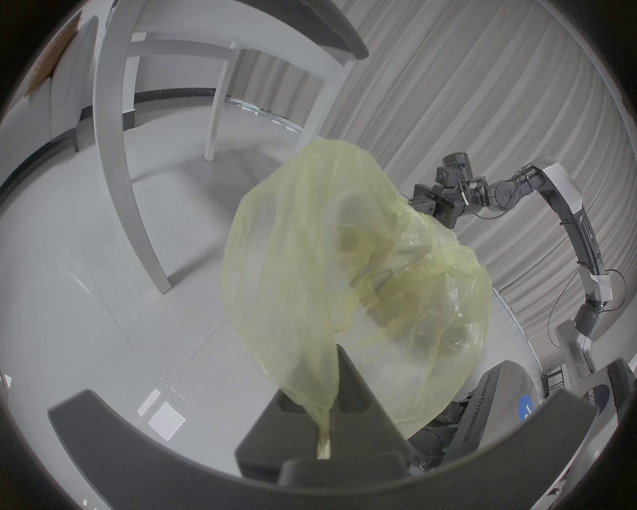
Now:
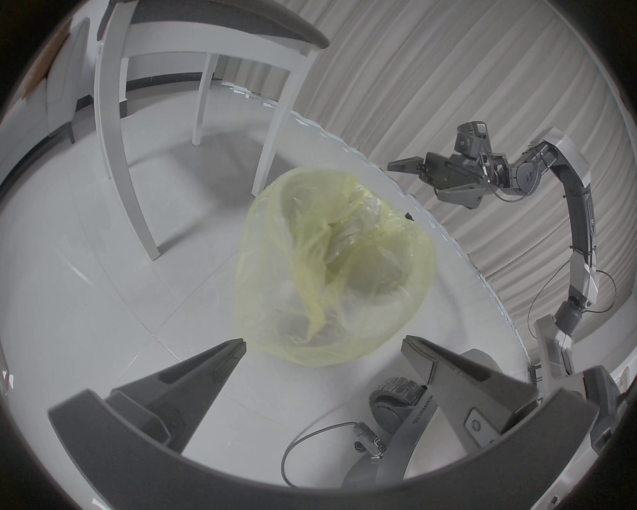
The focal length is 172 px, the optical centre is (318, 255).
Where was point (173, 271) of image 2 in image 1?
[188, 307]
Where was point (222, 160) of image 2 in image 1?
[237, 178]
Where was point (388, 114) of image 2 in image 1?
[399, 131]
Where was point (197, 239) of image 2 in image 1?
[215, 268]
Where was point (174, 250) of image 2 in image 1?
[188, 281]
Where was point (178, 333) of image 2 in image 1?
[199, 384]
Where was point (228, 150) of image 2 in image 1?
[243, 167]
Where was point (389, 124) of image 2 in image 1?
[401, 141]
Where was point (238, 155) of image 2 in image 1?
[253, 173]
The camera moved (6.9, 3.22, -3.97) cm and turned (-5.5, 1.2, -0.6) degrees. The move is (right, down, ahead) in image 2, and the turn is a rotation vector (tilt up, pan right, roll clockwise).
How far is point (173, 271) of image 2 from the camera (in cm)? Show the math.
Match in image 1: (188, 307)
Lens distortion: too large to triangulate
Depth ≈ 29.1 cm
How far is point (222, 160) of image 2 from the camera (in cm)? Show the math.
Match in image 1: (237, 178)
Lens distortion: too large to triangulate
Depth ≈ 52.3 cm
